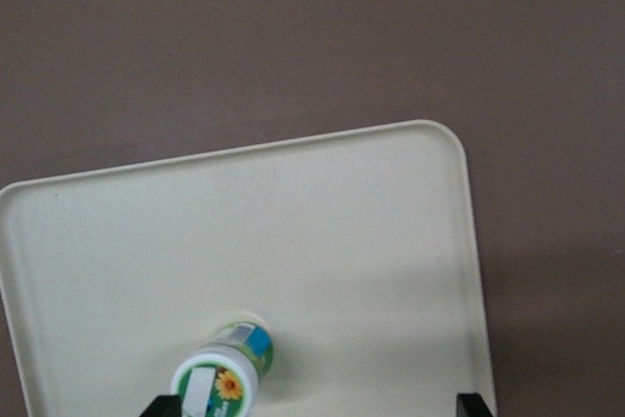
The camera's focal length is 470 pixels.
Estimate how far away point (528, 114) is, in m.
0.36
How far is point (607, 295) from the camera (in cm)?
37.7
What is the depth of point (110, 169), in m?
0.37
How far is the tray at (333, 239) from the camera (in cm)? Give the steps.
True size ≈ 39.0 cm
Opposite edges: (15, 351), (478, 280)
Apparent size = √((478 - 15)² + (351 - 280)²) = 468 px
Distance from the camera = focal length · true size / apparent size = 470 · 39.0 / 468 = 39.2 cm
